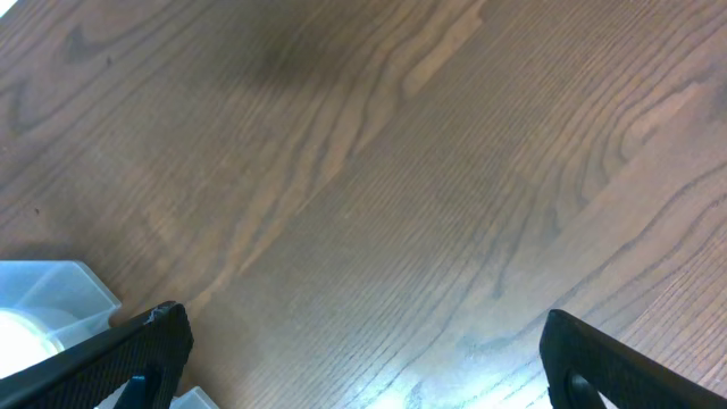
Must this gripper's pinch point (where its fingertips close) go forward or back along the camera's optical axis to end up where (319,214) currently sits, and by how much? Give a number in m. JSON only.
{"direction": "forward", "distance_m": 0.239}

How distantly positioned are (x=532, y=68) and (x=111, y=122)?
1.300ft

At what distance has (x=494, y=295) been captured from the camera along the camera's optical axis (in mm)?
322

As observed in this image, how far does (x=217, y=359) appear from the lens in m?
0.33

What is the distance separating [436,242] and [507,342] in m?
0.11

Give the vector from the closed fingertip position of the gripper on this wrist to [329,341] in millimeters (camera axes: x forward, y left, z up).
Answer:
(233, 27, -88)

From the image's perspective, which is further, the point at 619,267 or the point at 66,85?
the point at 66,85

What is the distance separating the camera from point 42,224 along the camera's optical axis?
0.35 m

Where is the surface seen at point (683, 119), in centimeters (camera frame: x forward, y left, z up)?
(32.1, -28.4, 7.3)

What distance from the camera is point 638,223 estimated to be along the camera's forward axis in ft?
1.04

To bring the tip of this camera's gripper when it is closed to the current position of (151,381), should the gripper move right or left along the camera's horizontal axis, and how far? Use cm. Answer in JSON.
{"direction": "left", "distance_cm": 4.8}

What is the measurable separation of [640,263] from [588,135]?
119 millimetres

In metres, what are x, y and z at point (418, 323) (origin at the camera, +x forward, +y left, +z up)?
(0.324, -0.051, -0.106)

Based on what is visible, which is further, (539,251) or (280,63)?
(280,63)

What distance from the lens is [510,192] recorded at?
326mm

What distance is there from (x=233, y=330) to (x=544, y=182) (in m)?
0.31

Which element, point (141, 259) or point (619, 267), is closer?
point (619, 267)

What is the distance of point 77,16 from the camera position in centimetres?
35.8

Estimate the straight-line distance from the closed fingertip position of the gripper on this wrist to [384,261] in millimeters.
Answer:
236

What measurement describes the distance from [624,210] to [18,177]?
0.56 meters

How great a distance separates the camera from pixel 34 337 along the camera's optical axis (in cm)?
26.9

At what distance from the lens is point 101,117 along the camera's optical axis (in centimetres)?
35.1

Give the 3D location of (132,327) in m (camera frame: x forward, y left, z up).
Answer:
(0.078, 0.049, -0.027)

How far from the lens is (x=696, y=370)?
0.31 meters

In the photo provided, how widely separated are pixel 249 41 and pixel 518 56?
25.0 centimetres
